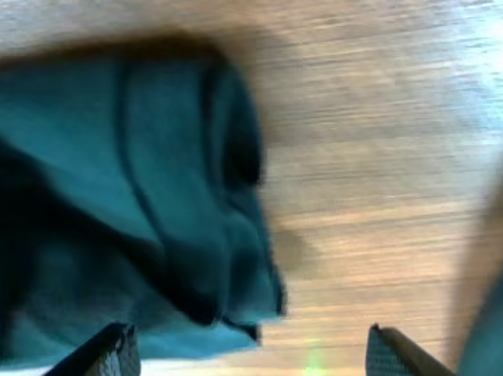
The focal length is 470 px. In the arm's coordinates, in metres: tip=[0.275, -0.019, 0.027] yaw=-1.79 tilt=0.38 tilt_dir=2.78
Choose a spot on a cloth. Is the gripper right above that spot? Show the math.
Cloth: pixel (28, 206)
Where the gripper would land: (257, 249)
Offset right in the image ≈ -0.052 m
Offset up in the image ≈ 0.012 m
Image right, in the arm's axes = (cos(yaw), sin(yaw)) = (cos(-1.79), sin(-1.79)) = (-0.217, -0.976)
Image up, in the arm's axes = (-sin(yaw), cos(yaw)) = (0.976, -0.217)
Move = offset right * image right + offset up * image up = -0.052 * (-0.217, -0.976) + 0.012 * (0.976, -0.217) = (0.023, 0.048) m
New position = tip + move = (0.275, -0.019) + (0.023, 0.048) = (0.298, 0.029) m
Length of the move = sqrt(0.023^2 + 0.048^2) = 0.053 m
Lined up (within 0.02 m)? 0.053 >= 0.02, so no
